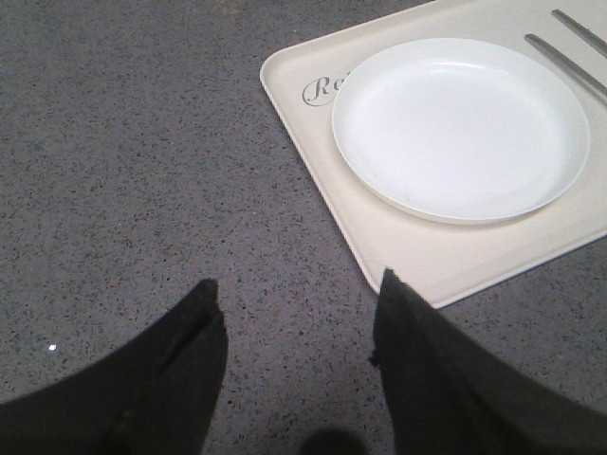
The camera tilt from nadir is 32 deg.
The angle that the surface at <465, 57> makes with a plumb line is 58 deg.
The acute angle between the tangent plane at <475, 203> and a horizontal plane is 1 deg.
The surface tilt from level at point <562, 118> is 33 deg.
